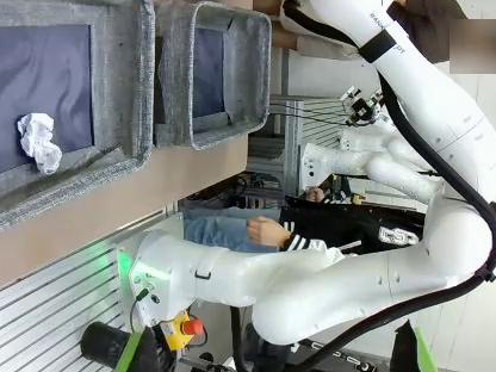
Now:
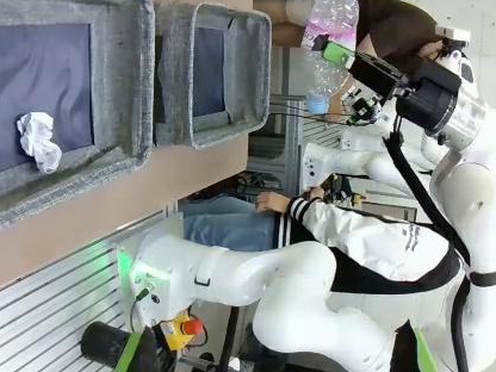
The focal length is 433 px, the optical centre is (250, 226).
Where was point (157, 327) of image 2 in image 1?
[157, 327]
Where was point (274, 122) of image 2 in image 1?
[274, 122]
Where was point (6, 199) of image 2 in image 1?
[6, 200]
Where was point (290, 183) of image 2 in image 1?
[289, 183]
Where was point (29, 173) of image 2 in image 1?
[29, 174]
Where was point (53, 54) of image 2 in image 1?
[53, 55]
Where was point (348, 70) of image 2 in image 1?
moved
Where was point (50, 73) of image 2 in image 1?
[51, 74]
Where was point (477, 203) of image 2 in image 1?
moved
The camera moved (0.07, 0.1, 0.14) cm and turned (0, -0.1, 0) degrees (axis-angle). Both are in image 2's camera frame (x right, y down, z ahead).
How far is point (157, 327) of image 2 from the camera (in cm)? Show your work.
In image 1: (157, 327)
Lens distortion: small
With the camera's turn undone = (157, 327) rotated by (0, 0.1, 0) degrees = (158, 327)
Disparity in x = 158 - 157 = 1 px, too small to triangulate
Depth ~ 98.3 cm
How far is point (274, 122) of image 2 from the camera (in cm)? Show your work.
In image 1: (274, 122)
Lens distortion: small
With the camera's turn undone = (274, 122) rotated by (0, 0.1, 0) degrees = (275, 122)
Disparity in x = 275 - 274 = 1 px, too small to triangulate
Depth ~ 192.2 cm
